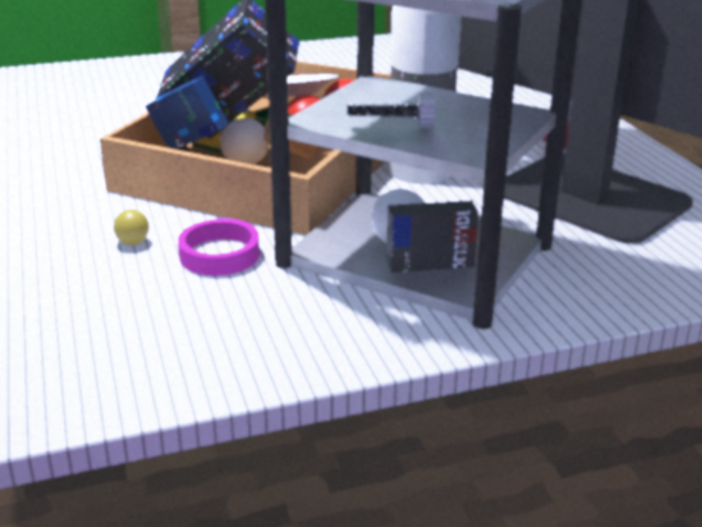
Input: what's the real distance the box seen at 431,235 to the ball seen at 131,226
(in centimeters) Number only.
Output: 34.7
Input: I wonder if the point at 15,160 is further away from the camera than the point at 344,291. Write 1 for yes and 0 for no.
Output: 1
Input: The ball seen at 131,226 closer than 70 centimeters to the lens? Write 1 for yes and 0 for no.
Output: 0
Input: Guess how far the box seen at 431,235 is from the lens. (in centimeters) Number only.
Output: 99.3
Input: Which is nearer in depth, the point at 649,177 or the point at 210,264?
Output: point at 210,264
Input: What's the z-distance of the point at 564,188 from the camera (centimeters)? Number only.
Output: 119.4
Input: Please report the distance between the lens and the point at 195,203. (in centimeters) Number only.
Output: 116.4
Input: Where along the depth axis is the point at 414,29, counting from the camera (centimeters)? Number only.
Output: 113.8
